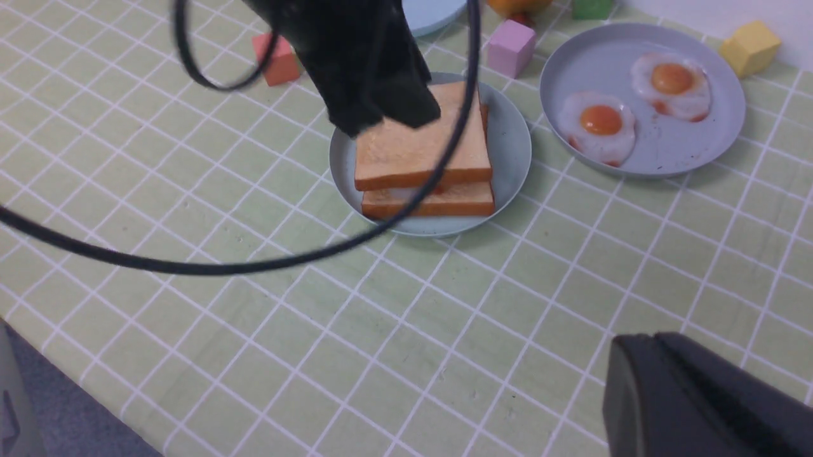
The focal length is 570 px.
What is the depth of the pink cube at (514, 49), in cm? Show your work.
Physical size ≈ 4.9 cm
Edges: (489, 38), (532, 58)
Apparent size = sqrt((532 - 489)^2 + (58 - 38)^2) = 47 px
Distance from the camera = focal length * physical size / apparent size = 570 * 4.9 / 47 = 59.4 cm
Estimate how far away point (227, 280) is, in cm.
49.4
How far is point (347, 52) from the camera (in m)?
0.289
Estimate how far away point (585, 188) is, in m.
0.519
